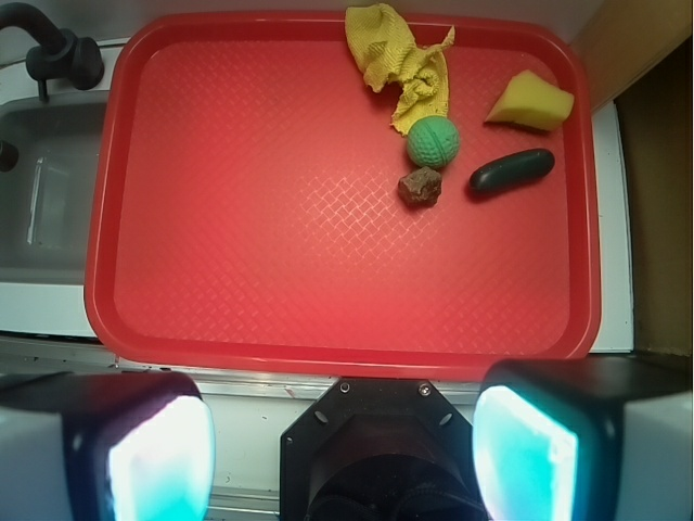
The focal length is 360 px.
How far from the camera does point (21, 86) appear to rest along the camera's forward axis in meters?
0.323

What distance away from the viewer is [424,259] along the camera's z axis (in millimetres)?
293

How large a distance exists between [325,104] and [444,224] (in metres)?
0.144

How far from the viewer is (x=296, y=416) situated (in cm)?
28.7

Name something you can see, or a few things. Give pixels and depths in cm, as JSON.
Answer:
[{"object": "yellow cloth", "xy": [399, 61], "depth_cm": 28.0}]

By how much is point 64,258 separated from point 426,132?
0.333m

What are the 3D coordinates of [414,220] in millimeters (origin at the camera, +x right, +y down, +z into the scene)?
(70, -37, 296)

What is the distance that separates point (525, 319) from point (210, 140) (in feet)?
0.998

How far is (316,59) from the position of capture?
31.2cm

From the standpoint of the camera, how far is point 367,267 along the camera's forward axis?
29.3 centimetres

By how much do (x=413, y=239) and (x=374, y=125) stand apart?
0.104 meters

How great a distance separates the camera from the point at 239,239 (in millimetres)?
297

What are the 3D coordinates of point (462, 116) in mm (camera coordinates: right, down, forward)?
(115, -129, 304)

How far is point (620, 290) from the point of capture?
0.947 ft

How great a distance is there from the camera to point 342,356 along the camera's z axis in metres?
0.276
